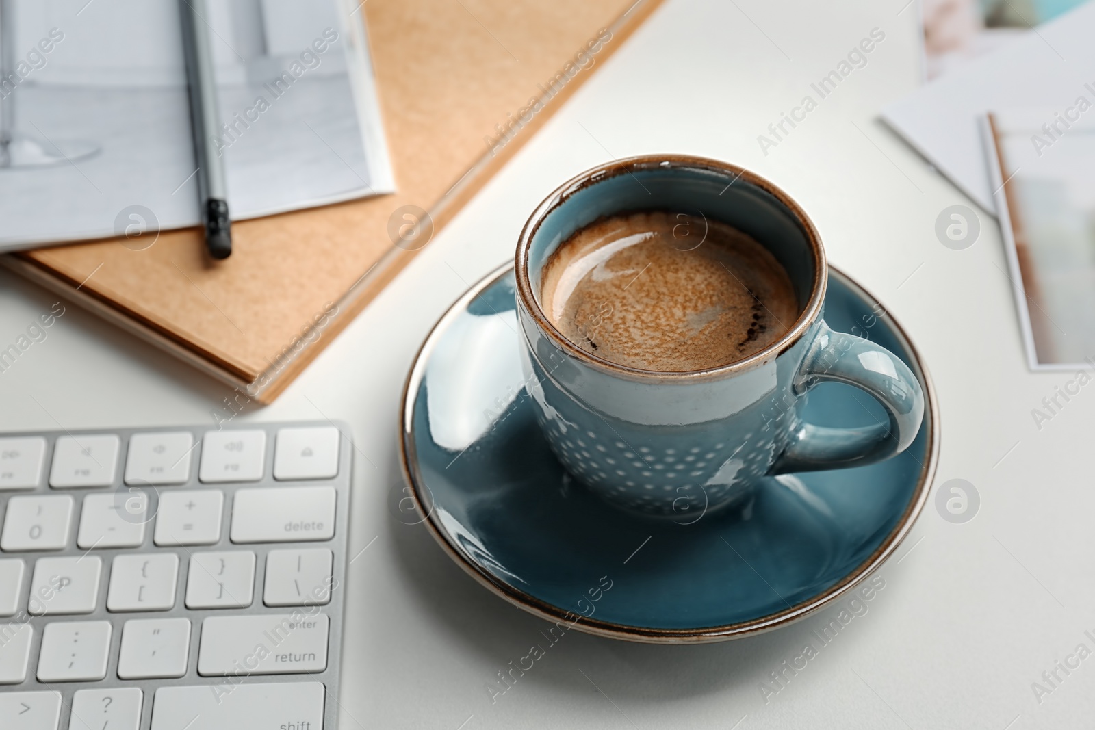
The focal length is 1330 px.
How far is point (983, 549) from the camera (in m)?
0.336
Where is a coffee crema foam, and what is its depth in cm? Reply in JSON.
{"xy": [667, 292], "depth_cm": 32.6}
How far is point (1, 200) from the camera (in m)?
0.394
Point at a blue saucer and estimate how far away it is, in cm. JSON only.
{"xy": [629, 551], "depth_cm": 32.3}
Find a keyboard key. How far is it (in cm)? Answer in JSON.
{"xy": [263, 645], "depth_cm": 32.0}
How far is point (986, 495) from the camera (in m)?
0.344
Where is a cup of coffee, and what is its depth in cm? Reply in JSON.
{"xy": [690, 336], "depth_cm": 31.5}
